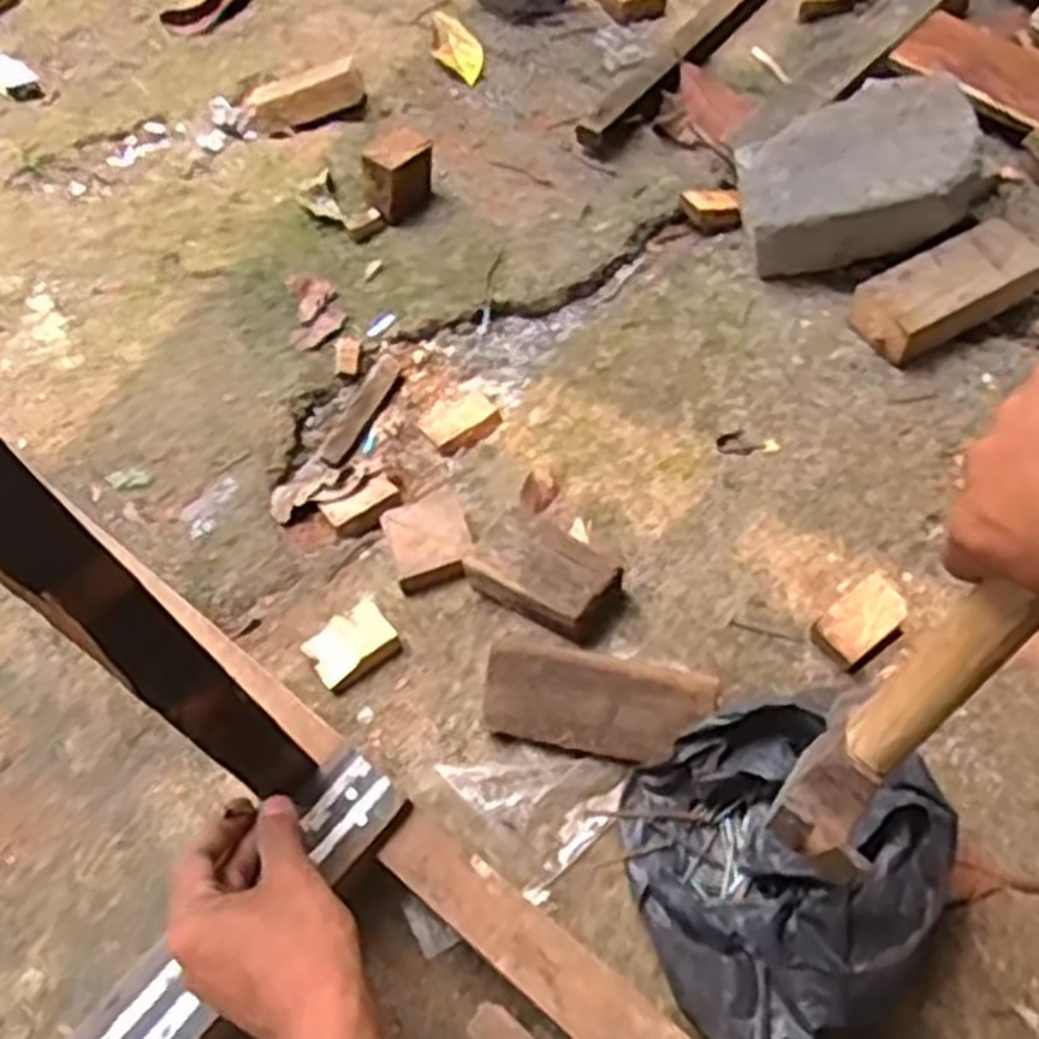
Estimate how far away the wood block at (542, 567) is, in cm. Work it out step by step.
Opposite edges: (480, 535), (609, 614)
Real size ~ 10.6 cm
Size in pixels = sqrt((609 - 480)**2 + (614 - 535)**2) = 151 px
Focal length ~ 1010 px
Depth = focal length * real size / size in pixels = 1010 * 10.6 / 151 = 70.9 cm
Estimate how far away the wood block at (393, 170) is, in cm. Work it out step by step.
Opposite edges: (395, 128), (395, 224)
Real size ~ 9.2 cm
Size in pixels = 224 - 128 = 96 px
Depth = focal length * real size / size in pixels = 1010 * 9.2 / 96 = 96.8 cm
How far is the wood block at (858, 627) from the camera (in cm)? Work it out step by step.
Opposite edges: (825, 654), (899, 591)
Real size ~ 6.5 cm
Size in pixels = sqrt((899 - 825)**2 + (654 - 591)**2) = 97 px
Depth = focal length * real size / size in pixels = 1010 * 6.5 / 97 = 67.7 cm
